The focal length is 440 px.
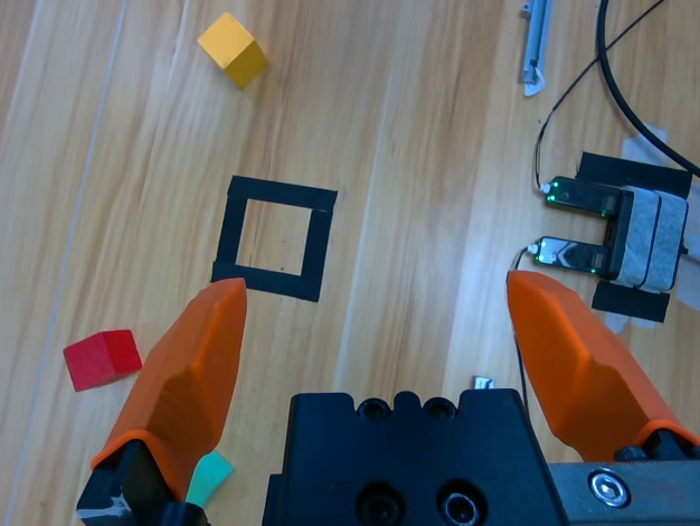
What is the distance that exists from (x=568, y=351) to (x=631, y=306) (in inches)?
12.19

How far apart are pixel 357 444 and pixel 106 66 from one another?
1.658ft

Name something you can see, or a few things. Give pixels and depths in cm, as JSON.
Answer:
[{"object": "teal-green cube", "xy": [207, 479], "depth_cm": 36.3}, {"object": "yellow cube", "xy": [234, 48], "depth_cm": 38.6}, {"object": "red cube", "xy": [101, 359], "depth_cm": 37.2}, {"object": "black tape square", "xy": [274, 240], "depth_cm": 40.4}]

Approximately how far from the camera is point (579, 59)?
0.384 m

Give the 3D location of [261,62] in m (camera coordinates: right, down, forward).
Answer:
(-0.084, -0.189, 0.413)

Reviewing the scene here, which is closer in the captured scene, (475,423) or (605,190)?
(475,423)

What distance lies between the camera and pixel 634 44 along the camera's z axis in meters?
0.379

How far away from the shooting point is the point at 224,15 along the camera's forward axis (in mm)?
391

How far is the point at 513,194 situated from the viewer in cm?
37.9

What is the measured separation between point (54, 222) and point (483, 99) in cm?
43.0

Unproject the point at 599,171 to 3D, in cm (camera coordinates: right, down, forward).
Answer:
(21.2, -7.7, 37.1)

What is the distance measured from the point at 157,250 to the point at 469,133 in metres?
0.308

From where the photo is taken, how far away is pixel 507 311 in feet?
1.213

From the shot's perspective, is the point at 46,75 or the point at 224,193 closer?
the point at 224,193

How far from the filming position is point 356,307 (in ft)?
1.270

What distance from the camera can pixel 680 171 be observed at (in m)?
0.362

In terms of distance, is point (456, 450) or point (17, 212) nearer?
point (456, 450)

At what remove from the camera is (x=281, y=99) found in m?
0.417
